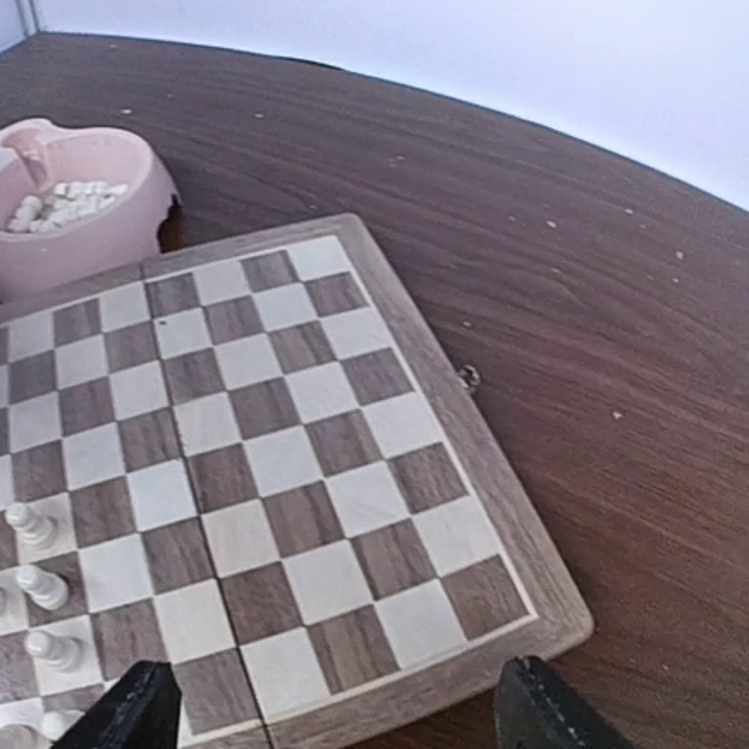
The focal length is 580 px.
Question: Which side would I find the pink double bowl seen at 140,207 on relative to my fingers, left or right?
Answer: Left.

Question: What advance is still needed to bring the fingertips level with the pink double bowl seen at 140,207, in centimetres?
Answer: 30.8 centimetres.

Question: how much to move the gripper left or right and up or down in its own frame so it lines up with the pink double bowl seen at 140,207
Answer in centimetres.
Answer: Left 12.5 centimetres; up 4.9 centimetres.

